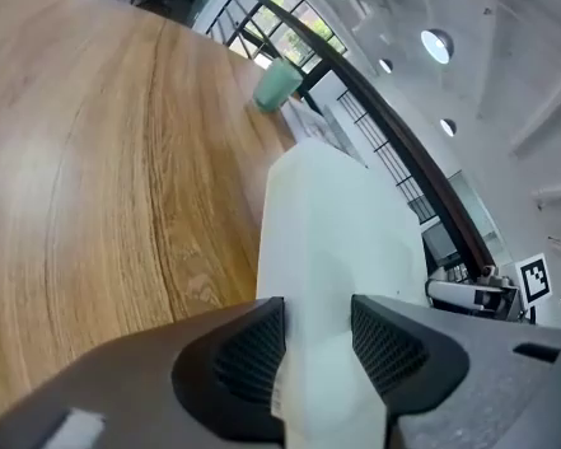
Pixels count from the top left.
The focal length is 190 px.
Which is closer to the camera if you compare point x=411, y=121 and point x=195, y=260? -> Point x=195, y=260.
Judging from the image, how far is point x=313, y=43 from point x=415, y=127? I need it in m. -> 6.08 m.
Which of point x=415, y=127 and point x=313, y=43 is the camera farther from? -> Point x=415, y=127.
Can you tell how far point x=457, y=83 is from the camera? I need it in m. -> 2.84 m.
